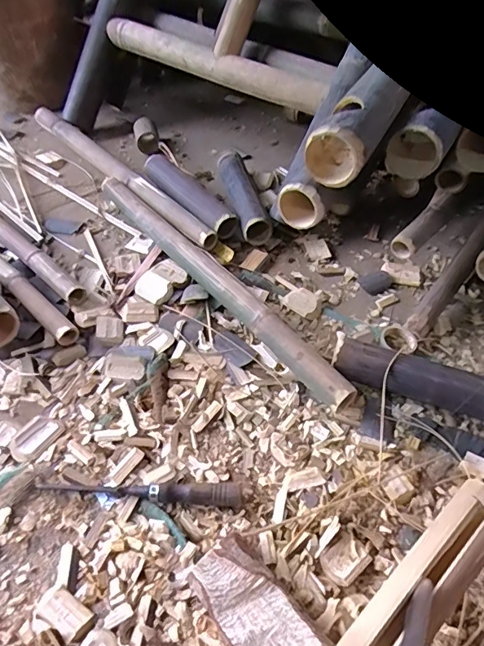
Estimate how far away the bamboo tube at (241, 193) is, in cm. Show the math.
Edges: (224, 153), (264, 244)
Real size ≈ 19.6 cm
Size in the image = √((264 − 224)² + (244 − 153)²) = 99 px
Focal length ≈ 450 px
Depth = focal length × real size / size in the image = 450 × 19.6 / 99 = 89.1 cm
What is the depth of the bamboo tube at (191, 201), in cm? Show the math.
Edges: (146, 159), (235, 231)
Real size ≈ 22.7 cm
Size in the image = √((235 − 146)² + (231 − 159)²) = 114 px
Depth = focal length × real size / size in the image = 450 × 22.7 / 114 = 89.6 cm
